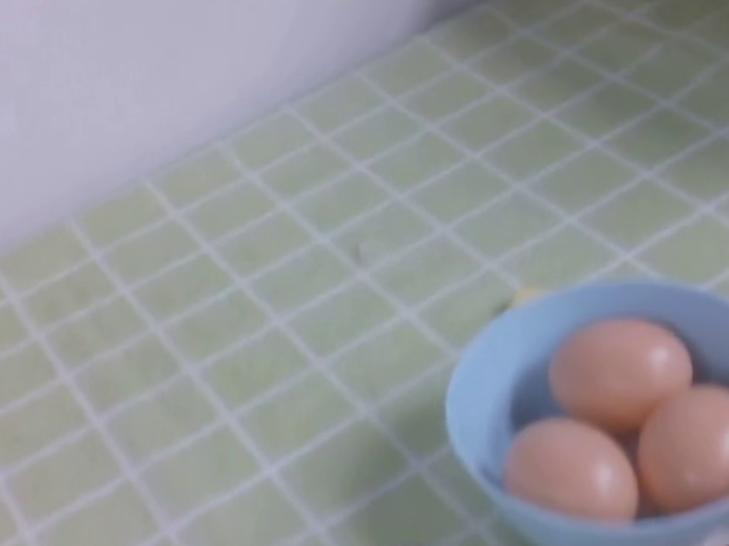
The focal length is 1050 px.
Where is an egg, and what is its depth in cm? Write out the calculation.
Location: (617, 367)
Edge pixels: (567, 412), (667, 330)
Size in the image = sqrt((667 - 567)^2 + (412 - 330)^2) = 129 px
True size ≈ 4.9 cm
Distance from the camera = focal length * true size / size in the image = 1050 * 4.9 / 129 = 39.9 cm
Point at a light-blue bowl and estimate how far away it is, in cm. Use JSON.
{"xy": [498, 393], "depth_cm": 41.2}
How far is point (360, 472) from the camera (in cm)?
41.6
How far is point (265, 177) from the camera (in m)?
0.587
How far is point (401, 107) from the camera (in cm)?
61.1
